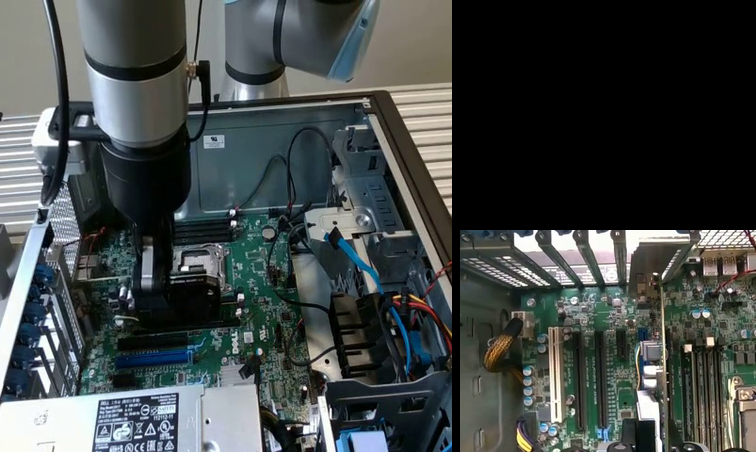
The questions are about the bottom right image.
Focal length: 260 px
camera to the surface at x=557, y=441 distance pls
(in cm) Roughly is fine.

Maybe 25 centimetres.

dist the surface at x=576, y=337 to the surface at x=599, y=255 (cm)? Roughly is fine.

About 10 centimetres.

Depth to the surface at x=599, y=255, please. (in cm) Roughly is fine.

Roughly 17 centimetres.

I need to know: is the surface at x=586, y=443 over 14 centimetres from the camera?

Yes.

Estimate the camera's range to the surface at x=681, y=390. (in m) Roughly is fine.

0.24 metres, roughly.

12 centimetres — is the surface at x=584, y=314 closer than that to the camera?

No.

